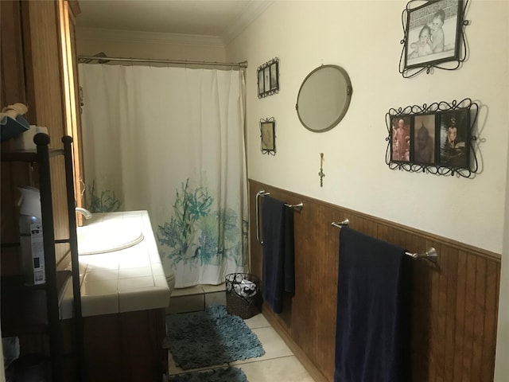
1. Which one's further back, the chrome towel holder at (425,255) or the blue bath mat at (209,338)? Answer in a sentence.
The blue bath mat is farther.
2. dist the navy blue towel at (277,252) to the blue bath mat at (209,338)? Tell me briefly.
Around 0.69 m, point to point.
